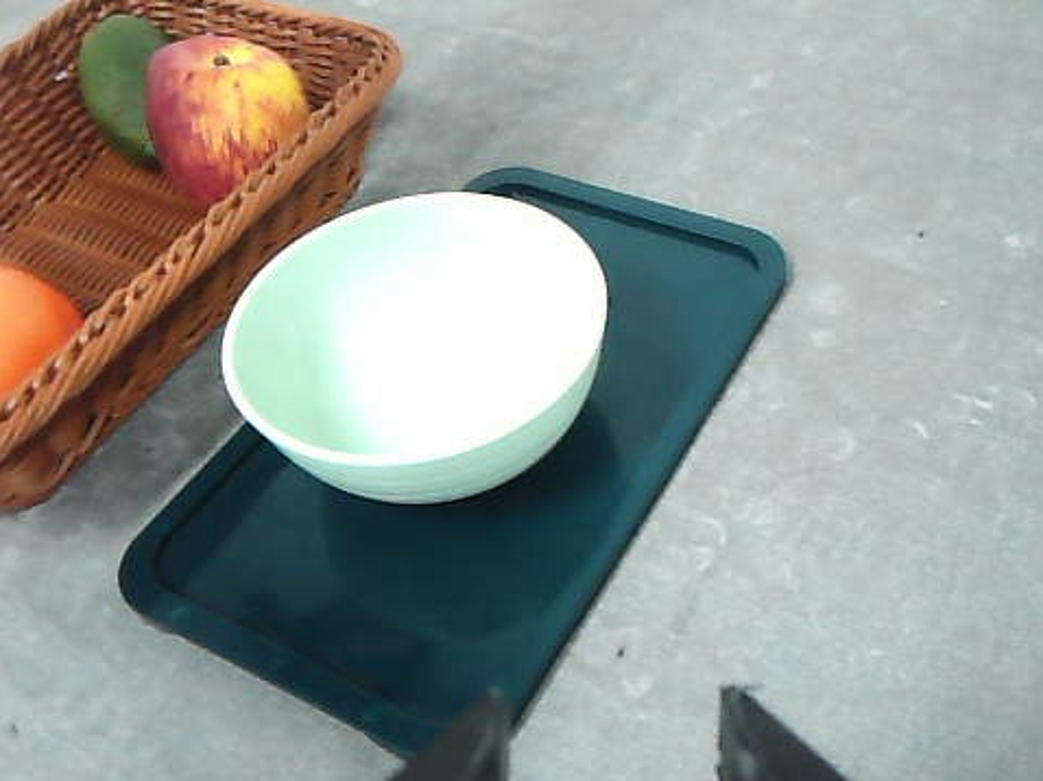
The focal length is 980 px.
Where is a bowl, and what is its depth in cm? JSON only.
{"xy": [413, 347], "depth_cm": 39.9}
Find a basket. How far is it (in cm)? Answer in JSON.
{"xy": [12, 177], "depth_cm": 47.4}
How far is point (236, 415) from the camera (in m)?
0.409
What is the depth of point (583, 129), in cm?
50.7
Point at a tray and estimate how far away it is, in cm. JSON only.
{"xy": [385, 614], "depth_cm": 34.3}
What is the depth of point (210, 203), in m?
0.438
